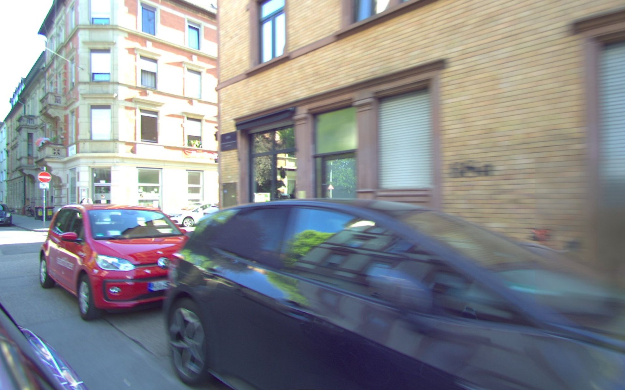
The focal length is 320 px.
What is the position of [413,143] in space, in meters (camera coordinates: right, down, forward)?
(1.97, -0.92, 6.07)

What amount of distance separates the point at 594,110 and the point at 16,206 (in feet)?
165

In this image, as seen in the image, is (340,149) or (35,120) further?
(35,120)

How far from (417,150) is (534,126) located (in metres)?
1.83

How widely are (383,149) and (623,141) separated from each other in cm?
343

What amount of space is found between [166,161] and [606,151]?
2222 centimetres

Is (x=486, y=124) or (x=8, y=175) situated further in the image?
(x=8, y=175)

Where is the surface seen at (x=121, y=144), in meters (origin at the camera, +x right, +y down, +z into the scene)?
(-11.59, -2.97, 20.19)

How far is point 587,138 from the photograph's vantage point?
14.1 ft

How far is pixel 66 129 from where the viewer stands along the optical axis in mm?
22261

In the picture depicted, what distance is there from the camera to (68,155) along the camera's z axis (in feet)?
71.0

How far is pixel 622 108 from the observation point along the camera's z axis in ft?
13.7

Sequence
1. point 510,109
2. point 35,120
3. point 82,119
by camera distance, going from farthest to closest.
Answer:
point 35,120 > point 82,119 > point 510,109

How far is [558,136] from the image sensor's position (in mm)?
4480

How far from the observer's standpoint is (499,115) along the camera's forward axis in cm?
495

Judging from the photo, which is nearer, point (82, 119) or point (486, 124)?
point (486, 124)

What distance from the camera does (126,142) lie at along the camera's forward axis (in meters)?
20.3

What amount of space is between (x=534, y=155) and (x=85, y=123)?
23.2 meters

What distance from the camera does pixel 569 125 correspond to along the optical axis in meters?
4.42

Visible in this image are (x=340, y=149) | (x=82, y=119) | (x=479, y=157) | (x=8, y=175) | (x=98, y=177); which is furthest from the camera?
(x=8, y=175)

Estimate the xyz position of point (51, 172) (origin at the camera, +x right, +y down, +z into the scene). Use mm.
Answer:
(-17228, -1434, 21867)

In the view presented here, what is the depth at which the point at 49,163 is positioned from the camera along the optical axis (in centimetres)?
2170

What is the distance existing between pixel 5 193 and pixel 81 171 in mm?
33776
